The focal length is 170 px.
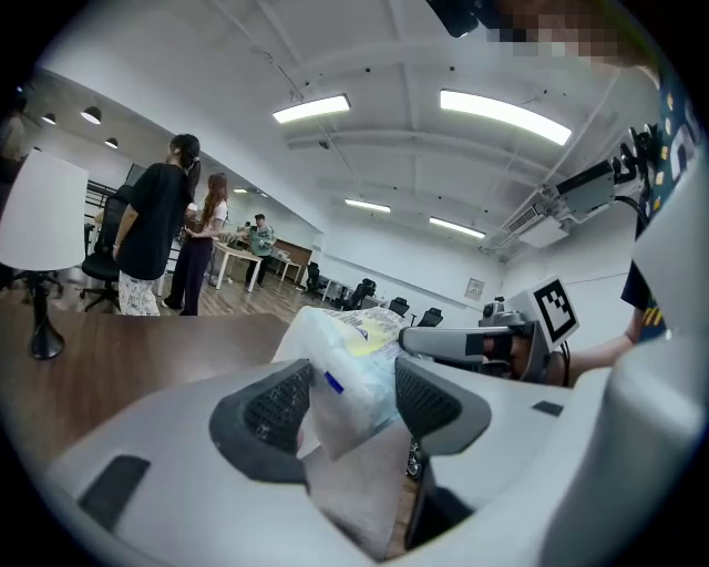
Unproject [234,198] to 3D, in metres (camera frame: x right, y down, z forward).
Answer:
(-4.567, -3.158, 5.185)

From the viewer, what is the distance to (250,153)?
239.4 cm

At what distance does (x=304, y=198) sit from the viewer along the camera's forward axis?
13.464ft

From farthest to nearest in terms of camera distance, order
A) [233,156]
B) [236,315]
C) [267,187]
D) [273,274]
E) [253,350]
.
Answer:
[273,274]
[267,187]
[233,156]
[236,315]
[253,350]

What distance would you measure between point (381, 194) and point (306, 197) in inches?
78.56

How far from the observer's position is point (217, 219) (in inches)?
50.58

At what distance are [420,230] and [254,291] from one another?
175.11 inches

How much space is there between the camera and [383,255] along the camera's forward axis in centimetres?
470.6

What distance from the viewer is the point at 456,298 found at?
13.259 feet

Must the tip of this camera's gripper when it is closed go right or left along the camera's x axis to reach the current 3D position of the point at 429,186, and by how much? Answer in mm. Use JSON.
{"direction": "right", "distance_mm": 1509}

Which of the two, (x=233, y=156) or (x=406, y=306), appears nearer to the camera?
(x=233, y=156)

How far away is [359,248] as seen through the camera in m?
4.919

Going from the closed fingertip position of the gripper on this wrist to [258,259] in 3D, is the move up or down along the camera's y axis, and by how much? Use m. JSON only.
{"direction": "up", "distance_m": 0.475}

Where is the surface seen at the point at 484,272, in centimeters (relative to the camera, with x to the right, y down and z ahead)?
(353.2, -23.4, 387.7)

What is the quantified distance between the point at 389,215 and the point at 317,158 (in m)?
2.381

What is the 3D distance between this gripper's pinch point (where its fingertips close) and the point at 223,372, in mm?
454

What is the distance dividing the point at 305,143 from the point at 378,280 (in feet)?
12.516

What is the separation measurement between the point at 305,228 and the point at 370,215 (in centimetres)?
220.5

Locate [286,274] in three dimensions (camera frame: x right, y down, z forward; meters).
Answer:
(-2.345, -0.259, 5.525)

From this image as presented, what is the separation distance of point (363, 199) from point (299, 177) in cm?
175.6

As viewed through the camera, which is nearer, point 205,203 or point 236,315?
point 236,315

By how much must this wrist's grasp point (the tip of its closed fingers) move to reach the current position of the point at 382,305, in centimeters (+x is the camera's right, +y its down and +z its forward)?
(70.7, 54.2, 405.6)

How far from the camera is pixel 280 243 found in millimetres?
5628

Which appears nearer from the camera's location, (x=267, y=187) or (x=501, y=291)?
(x=267, y=187)

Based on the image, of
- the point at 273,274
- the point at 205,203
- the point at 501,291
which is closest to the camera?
the point at 205,203

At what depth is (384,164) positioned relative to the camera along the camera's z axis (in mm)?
2873

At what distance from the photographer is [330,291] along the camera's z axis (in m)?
5.035
